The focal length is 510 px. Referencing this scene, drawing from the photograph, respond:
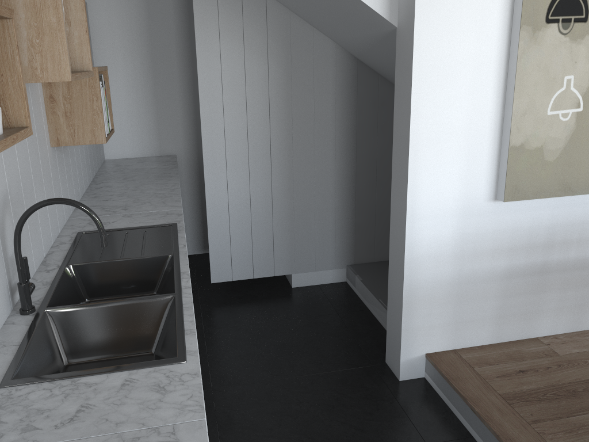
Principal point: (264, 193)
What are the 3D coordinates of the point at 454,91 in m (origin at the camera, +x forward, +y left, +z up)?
(2.29, -0.85, 0.46)

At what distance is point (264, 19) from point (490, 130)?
1580mm

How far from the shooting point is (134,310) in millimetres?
1653

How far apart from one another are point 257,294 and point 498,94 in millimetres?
2088

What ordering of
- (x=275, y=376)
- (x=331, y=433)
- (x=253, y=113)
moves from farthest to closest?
(x=253, y=113)
(x=275, y=376)
(x=331, y=433)

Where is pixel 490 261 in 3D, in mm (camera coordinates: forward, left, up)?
(2551, -1131, -340)

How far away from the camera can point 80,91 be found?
227 cm

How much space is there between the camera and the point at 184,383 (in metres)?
1.22

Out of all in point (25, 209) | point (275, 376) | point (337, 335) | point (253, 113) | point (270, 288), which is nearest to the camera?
point (25, 209)

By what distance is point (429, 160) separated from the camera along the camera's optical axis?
2.35 metres

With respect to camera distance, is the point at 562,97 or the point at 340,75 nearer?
the point at 562,97

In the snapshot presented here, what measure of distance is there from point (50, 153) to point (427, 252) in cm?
183

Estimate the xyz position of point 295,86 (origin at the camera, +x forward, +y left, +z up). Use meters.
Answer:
(3.36, -0.20, 0.71)

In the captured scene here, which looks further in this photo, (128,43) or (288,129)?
(128,43)

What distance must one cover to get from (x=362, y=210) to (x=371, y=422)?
1642 millimetres

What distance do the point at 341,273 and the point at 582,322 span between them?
154 cm

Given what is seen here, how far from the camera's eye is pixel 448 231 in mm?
2461

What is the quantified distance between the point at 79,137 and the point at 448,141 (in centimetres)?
169

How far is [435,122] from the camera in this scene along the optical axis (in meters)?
2.31

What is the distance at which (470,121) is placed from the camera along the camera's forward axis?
2.34 metres

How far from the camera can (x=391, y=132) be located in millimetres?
3571

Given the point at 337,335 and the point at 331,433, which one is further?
the point at 337,335

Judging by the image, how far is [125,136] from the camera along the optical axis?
4082 millimetres
